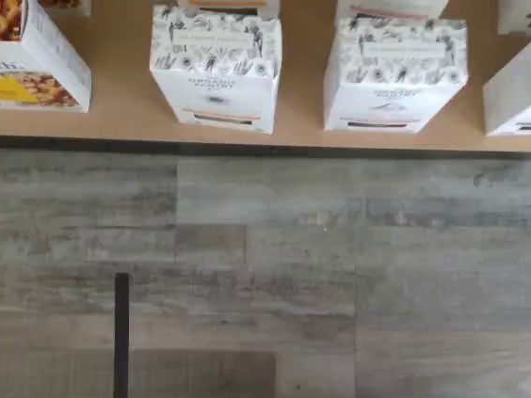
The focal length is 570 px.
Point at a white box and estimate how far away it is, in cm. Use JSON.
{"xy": [217, 66], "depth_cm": 54.1}
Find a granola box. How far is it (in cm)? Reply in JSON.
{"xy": [23, 57], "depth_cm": 55.7}
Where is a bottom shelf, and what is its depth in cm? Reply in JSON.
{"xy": [130, 108], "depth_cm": 72.3}
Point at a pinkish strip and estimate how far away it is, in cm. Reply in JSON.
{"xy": [396, 121], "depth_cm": 66.3}
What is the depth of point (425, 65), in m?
0.544
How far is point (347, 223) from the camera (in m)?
0.781
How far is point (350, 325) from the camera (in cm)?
76.5
